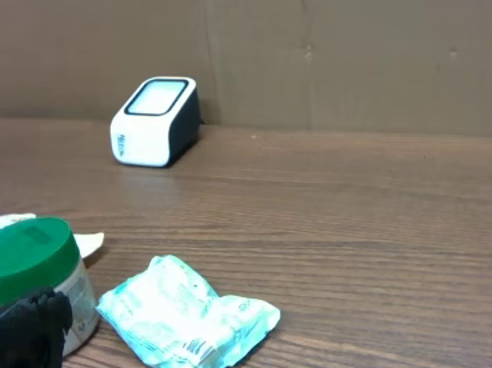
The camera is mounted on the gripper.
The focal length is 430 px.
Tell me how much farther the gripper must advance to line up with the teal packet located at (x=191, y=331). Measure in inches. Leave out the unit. 5.6
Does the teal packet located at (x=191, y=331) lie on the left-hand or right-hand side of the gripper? left
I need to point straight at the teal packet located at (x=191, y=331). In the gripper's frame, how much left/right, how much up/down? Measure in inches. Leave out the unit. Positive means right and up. -2.7, -6.4
